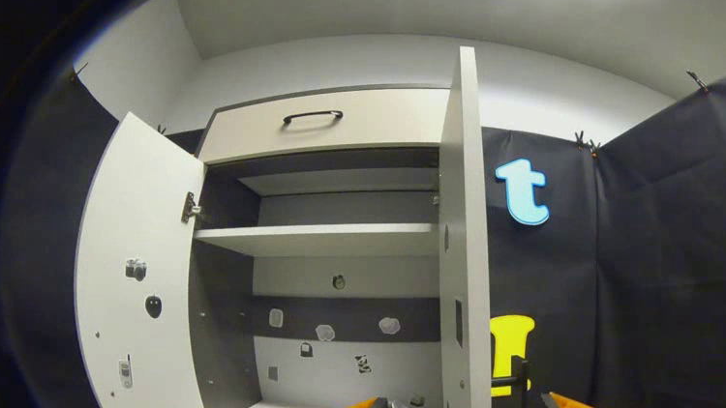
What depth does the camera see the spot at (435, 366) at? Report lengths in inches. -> about 24.2 inches
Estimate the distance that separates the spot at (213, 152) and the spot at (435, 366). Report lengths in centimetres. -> about 72.5 centimetres
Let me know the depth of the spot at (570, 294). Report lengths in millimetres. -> about 849 millimetres
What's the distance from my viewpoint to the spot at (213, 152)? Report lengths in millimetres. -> about 578 millimetres
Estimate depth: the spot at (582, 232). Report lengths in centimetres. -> about 92.3 centimetres
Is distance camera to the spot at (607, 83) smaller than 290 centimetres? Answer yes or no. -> yes
